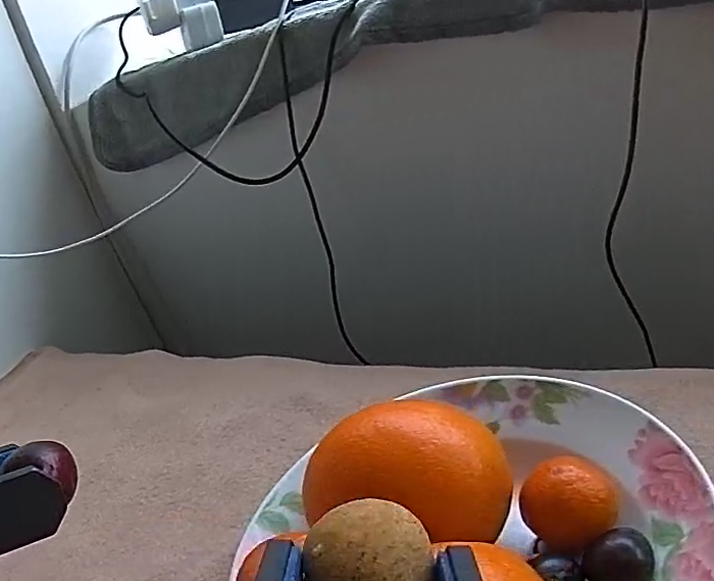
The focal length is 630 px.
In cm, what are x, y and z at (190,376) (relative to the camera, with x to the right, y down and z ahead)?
(-11.3, 5.6, 41.1)

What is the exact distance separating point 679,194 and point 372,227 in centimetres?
22.4

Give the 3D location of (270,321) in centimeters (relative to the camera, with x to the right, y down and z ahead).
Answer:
(-8.0, 2.8, 58.0)

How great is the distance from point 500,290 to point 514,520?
0.807 ft

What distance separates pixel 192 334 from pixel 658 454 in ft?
1.730

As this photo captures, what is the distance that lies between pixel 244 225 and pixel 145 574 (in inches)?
12.81

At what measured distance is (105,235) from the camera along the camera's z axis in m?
0.627

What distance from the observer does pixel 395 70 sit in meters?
0.408

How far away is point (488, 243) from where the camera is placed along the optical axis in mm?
442

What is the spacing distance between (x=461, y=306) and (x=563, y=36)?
8.57 inches

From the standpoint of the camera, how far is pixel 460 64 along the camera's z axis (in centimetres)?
38.8

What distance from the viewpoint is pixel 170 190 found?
21.75 inches

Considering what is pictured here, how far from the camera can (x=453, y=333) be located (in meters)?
0.493

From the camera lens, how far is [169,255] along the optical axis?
0.602 meters

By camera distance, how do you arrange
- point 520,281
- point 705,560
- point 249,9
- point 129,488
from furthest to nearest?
1. point 249,9
2. point 520,281
3. point 129,488
4. point 705,560

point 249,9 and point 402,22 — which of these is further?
point 249,9

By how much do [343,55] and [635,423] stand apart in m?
0.305

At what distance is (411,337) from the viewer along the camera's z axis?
514 millimetres

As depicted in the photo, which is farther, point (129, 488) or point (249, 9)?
point (249, 9)

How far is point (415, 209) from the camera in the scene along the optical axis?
1.485 feet

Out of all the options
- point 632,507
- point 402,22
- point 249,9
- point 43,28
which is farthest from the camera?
point 43,28

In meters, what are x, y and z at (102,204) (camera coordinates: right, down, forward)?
(-0.260, -0.096, 0.609)

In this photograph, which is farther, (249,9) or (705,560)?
(249,9)
